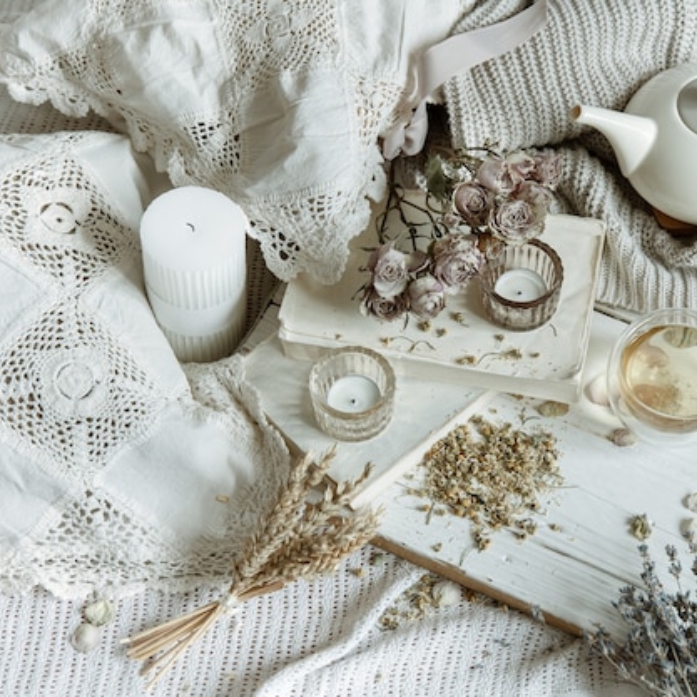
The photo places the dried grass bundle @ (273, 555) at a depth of 1.40 metres.
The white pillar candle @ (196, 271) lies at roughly 1.42 metres from the camera.
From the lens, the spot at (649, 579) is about 1.40 metres away.
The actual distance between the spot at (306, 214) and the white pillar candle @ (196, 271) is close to 0.09 metres.
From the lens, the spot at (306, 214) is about 1.43 metres away.
